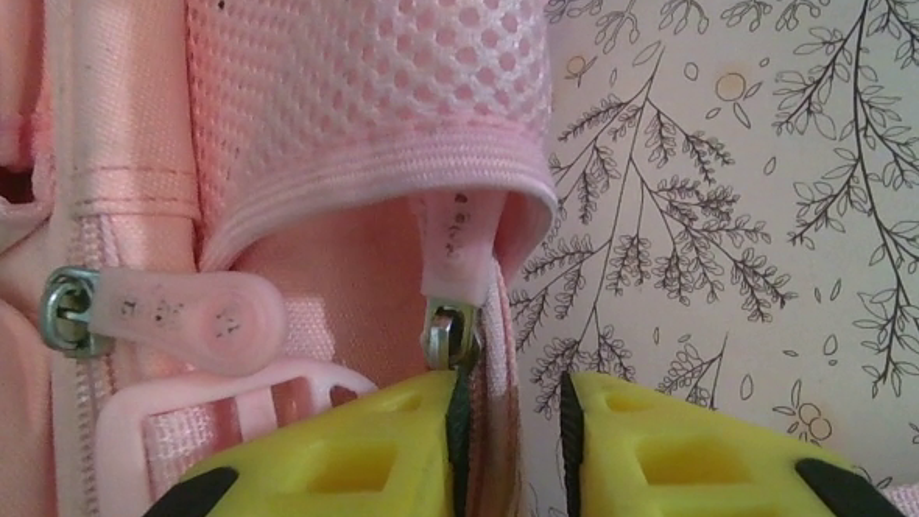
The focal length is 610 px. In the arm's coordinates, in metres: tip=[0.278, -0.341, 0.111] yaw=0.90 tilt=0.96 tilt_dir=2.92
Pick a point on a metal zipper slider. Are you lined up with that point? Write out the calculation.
Metal zipper slider: at (119, 301)
Where the gripper would land if lowered vertically: (515, 400)
Offset right in the image ≈ -0.040 m
Offset up in the image ≈ 0.013 m
Image right, in the arm's axes = (cos(yaw), sin(yaw)) = (cos(0.90), sin(0.90)) = (0.622, 0.783)
Image up, in the arm's axes = (-sin(yaw), cos(yaw)) = (-0.783, 0.622)
Move = offset right * image right + offset up * image up = -0.040 * (0.622, 0.783) + 0.013 * (-0.783, 0.622) = (-0.035, -0.023) m
Target = tip + move = (0.278, -0.341) + (-0.035, -0.023) = (0.243, -0.364) m
Distance to move = sqrt((-0.035)^2 + (-0.023)^2) = 0.042 m
Lined up (within 0.02 m)? 0.042 >= 0.02, so no
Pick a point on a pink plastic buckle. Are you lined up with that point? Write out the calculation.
Pink plastic buckle: at (126, 497)
Where the gripper would land if lowered vertically: (515, 400)
Offset right in the image ≈ -0.038 m
Offset up in the image ≈ -0.013 m
Image right, in the arm's axes = (cos(yaw), sin(yaw)) = (cos(0.90), sin(0.90)) = (0.622, 0.783)
Image up, in the arm's axes = (-sin(yaw), cos(yaw)) = (-0.783, 0.622)
Move = offset right * image right + offset up * image up = -0.038 * (0.622, 0.783) + (-0.013) * (-0.783, 0.622) = (-0.013, -0.038) m
Target = tip + move = (0.278, -0.341) + (-0.013, -0.038) = (0.265, -0.379) m
Distance to move = sqrt((-0.013)^2 + (-0.038)^2) = 0.040 m
Lined up (within 0.02 m)? 0.040 >= 0.02, so no
